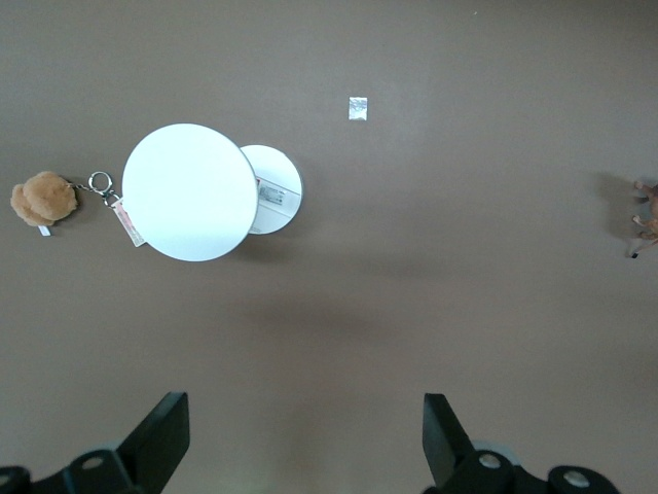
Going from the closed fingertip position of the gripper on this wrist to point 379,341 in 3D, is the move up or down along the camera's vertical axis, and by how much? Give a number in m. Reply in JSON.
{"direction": "down", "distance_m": 0.074}

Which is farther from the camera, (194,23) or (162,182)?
(194,23)

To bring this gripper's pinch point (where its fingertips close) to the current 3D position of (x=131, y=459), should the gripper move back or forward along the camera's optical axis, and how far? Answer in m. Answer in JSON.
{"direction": "back", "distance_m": 0.052}

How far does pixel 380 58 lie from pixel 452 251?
285 mm

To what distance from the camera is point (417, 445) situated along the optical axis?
2.110 ft

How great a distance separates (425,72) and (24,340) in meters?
0.702

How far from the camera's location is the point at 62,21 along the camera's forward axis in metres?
0.512

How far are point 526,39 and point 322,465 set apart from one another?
27.56 inches

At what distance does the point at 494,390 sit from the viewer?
2.054ft

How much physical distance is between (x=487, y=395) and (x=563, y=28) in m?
0.537

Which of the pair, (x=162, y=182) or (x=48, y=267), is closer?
(x=162, y=182)

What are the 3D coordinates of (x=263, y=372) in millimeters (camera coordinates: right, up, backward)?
(-106, -186, -614)

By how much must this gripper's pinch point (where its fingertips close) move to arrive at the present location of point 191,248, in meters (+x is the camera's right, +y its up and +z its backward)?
(-0.113, 0.065, -0.185)

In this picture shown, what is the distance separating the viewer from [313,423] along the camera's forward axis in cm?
63.3

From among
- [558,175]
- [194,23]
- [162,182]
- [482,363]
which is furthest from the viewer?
[482,363]

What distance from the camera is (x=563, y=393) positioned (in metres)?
0.629

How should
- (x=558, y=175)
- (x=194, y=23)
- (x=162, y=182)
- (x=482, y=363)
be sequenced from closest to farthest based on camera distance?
1. (x=162, y=182)
2. (x=194, y=23)
3. (x=558, y=175)
4. (x=482, y=363)

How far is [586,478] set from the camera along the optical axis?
0.307 ft

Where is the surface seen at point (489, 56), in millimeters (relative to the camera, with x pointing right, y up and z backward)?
(210, 260, -527)

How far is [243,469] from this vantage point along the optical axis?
0.649 metres

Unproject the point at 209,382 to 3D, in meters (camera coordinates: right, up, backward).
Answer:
(-0.191, -0.203, -0.616)

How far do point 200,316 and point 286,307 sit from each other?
12.9 cm

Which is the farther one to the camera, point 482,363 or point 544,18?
point 482,363

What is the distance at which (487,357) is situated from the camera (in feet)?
2.016

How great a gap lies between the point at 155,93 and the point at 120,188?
140 millimetres

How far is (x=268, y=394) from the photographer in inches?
24.50

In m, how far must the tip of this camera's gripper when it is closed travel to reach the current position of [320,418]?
0.510
